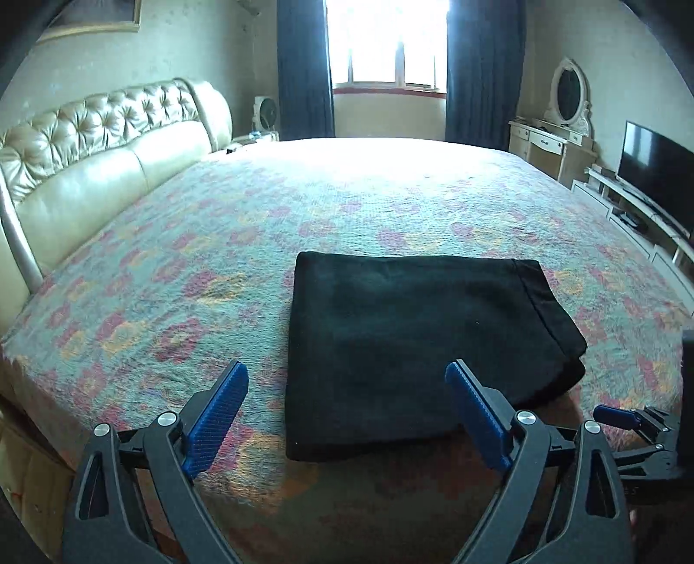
<question>Depth estimate for point column 544, row 157, please.</question>
<answer>182.8 centimetres.</answer>
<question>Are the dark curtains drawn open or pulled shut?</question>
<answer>The dark curtains are drawn open.</answer>
<question>How far into the scene is point column 133, row 332, counting from the camera?</question>
<answer>28.6 centimetres.</answer>
<question>Which lies at the greater depth: the bed @ column 174, row 269 or point column 394, row 463?</question>
<answer>The bed @ column 174, row 269.</answer>
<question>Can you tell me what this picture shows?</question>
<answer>A gripper's dark jaws with blue pads reach toward a folded black cloth item on a floral-covered bed, in a bedroom with a tufted cream headboard, a bright window, a vanity mirror and a TV.</answer>
<question>I'm trying to figure out how much farther back point column 423, row 112 is than the point @ column 417, row 347. Any idea?</question>
<answer>228.8 centimetres.</answer>
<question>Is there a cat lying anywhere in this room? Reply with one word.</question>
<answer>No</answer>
